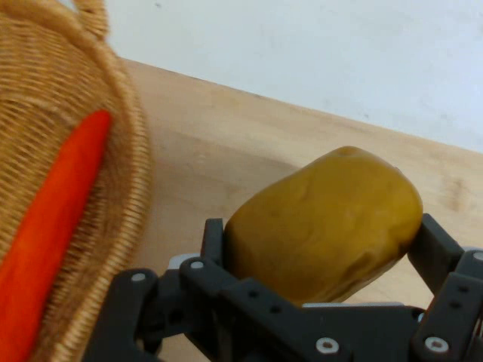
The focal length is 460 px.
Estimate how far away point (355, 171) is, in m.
0.168
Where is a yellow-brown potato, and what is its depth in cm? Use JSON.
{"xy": [324, 222], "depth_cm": 15.8}
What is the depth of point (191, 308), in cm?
13.6
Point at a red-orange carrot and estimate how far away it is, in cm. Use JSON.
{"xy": [53, 227], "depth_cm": 26.5}
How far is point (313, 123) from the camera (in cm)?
31.1
